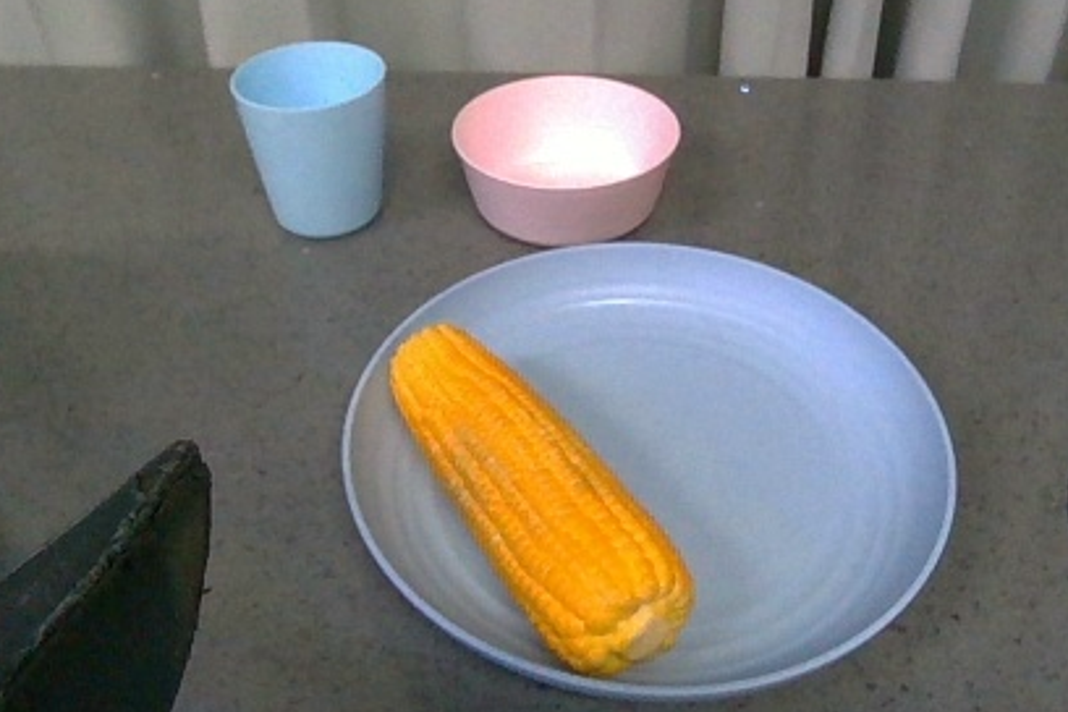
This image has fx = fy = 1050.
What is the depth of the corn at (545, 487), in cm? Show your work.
Physical span ≈ 4.8 cm
Opposite edges: (477, 536), (595, 453)
Span in the image = √((595 − 477)² + (536 − 453)²) = 144 px
Depth = focal length × physical span / span in the image = 1050 × 4.8 / 144 = 35.0 cm
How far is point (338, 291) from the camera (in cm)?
50.7
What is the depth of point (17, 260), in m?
0.530
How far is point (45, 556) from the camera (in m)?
0.080
